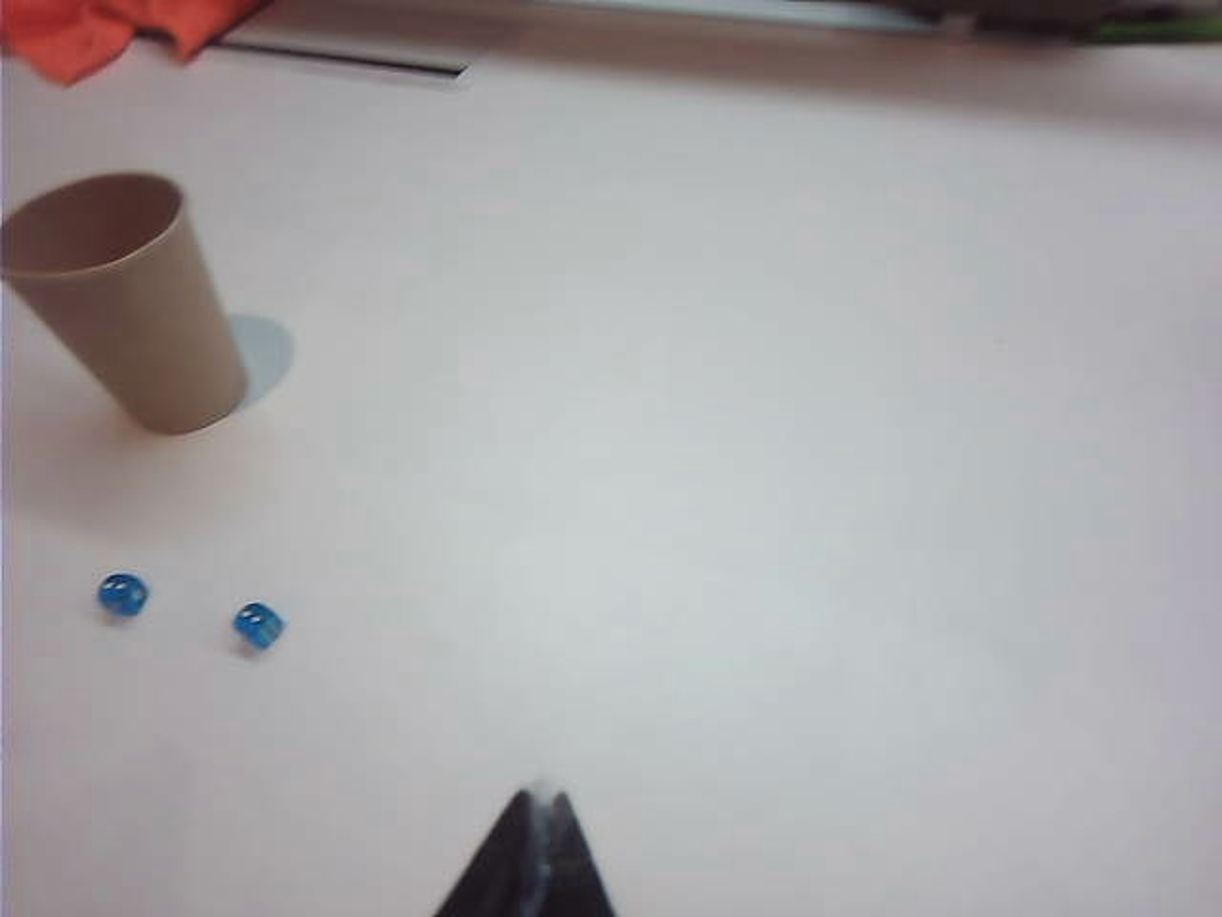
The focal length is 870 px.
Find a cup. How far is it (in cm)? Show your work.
Location: (125, 302)
Opposite edges: (68, 352), (204, 255)
Apparent size = sqrt((204 - 68)^2 + (352 - 255)^2) = 167 px
Physical size: about 6.4 cm
Depth = focal length * physical size / apparent size = 870 * 6.4 / 167 = 33.3 cm
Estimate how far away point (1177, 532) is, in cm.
31.9
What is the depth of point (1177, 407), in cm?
36.1
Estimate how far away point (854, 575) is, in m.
0.315
